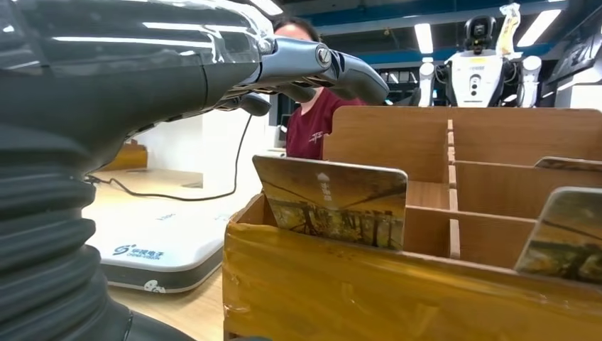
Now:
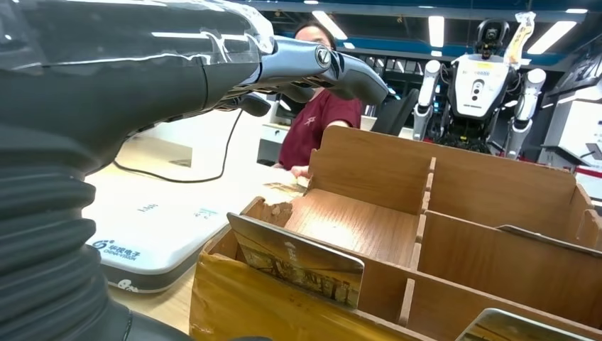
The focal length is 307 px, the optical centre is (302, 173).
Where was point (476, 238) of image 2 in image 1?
[513, 180]
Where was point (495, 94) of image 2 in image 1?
[494, 86]
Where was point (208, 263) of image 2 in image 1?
[236, 232]
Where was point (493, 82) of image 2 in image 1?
[489, 75]
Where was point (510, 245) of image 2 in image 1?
[551, 180]
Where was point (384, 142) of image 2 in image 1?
[394, 114]
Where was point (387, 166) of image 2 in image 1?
[403, 138]
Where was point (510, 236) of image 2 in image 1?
[550, 171]
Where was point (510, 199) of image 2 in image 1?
[538, 150]
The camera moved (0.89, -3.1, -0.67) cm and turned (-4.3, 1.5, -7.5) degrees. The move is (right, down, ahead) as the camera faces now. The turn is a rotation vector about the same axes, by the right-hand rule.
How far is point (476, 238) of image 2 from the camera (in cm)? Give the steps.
Same point in image 1: (513, 180)
Lens distortion: small
With the camera's turn undone = (513, 180) rotated by (4.3, -1.5, 7.5) degrees = (500, 184)
Disparity in y = 184 − 238 = -54 px
Pixels from centre = 184 − 173 = 11 px
Depth = (focal length × move down − pixels from centre × move ahead) ÷ disparity = (307 × (-3.1) − 11 × (-0.67)) ÷ (-54) = (-951.7 − (-7.37)) ÷ (-54) = -944.33 ÷ (-54) = 17.5 cm
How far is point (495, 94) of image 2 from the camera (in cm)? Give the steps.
Same point in image 1: (494, 86)
Lens distortion: small
With the camera's turn undone = (494, 86) rotated by (4.3, -1.5, 7.5) degrees = (498, 88)
Disparity in y = 88 − 94 = -6 px, too small to triangulate
Estimated depth ≈ 186.2 cm
